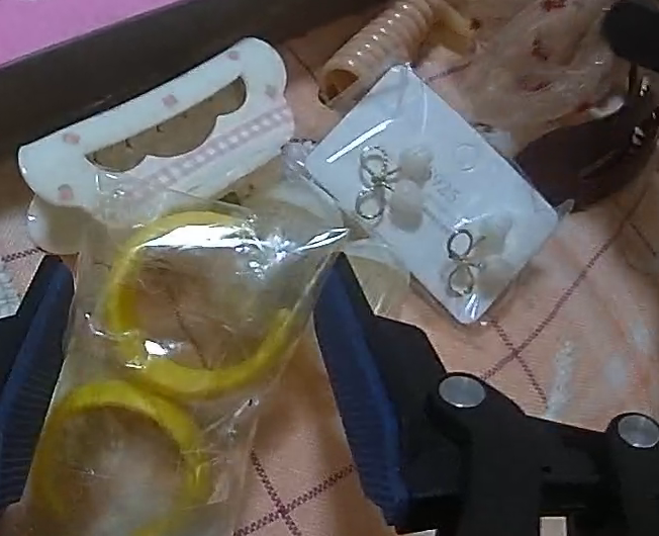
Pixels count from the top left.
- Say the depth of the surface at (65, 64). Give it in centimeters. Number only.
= 12.5
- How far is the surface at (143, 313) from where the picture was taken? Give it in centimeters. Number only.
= 11.1
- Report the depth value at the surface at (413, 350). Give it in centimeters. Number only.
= 9.6
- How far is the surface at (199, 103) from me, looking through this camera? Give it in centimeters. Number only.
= 14.2
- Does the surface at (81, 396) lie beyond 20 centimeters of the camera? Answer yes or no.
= No
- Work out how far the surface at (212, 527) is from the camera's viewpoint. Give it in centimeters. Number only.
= 12.3
